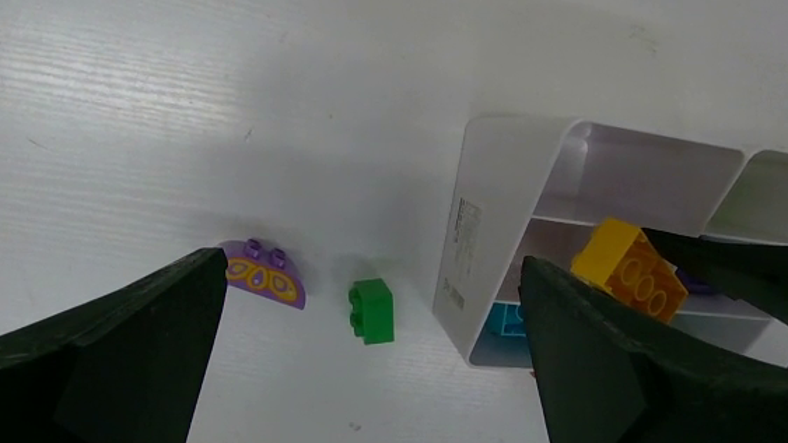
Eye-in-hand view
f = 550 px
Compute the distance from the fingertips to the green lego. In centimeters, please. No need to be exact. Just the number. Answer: 19
